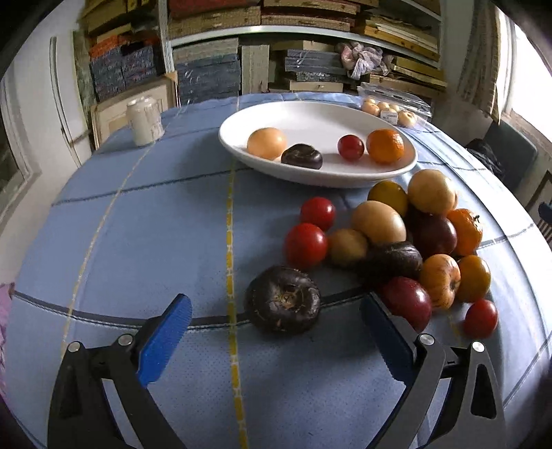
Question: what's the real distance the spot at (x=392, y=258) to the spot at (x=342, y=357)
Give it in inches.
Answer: 2.5 inches

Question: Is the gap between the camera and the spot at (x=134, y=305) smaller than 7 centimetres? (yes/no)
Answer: no

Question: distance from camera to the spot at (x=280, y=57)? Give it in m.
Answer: 1.003 metres

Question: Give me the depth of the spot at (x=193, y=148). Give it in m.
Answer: 0.279 metres

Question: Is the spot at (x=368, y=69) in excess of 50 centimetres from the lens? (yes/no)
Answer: yes

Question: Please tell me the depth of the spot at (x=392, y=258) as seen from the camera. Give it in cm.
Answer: 10.7 centimetres

